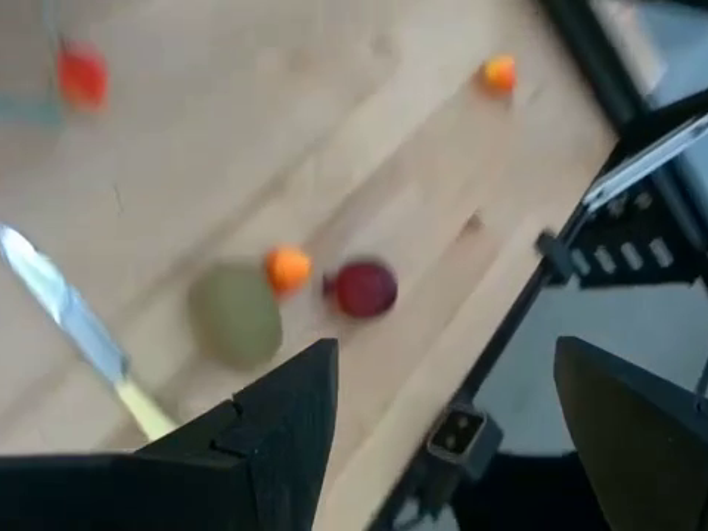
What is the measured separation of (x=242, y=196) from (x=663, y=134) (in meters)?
0.478

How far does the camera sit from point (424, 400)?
0.391m

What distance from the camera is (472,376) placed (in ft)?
1.374

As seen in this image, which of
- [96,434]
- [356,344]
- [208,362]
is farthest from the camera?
[356,344]

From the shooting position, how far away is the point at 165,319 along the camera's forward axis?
31.0 cm

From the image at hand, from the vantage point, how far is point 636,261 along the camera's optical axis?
0.655 m

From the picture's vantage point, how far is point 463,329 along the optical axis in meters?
0.419

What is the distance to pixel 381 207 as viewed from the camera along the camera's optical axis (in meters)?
0.392

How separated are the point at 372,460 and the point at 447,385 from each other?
90mm

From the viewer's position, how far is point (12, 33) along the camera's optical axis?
0.954ft

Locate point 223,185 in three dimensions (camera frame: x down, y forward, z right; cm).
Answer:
(-5.5, 33.6, -8.8)

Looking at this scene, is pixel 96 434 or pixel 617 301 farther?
pixel 617 301

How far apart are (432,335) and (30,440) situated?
0.277 m

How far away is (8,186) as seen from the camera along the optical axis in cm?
28.2

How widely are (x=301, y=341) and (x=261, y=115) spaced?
16.6 centimetres

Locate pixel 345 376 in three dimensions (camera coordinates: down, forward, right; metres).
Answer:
(0.084, 0.362, -0.005)

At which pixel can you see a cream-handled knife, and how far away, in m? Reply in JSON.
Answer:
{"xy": [74, 316], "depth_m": 0.286}

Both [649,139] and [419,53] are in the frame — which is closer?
[419,53]
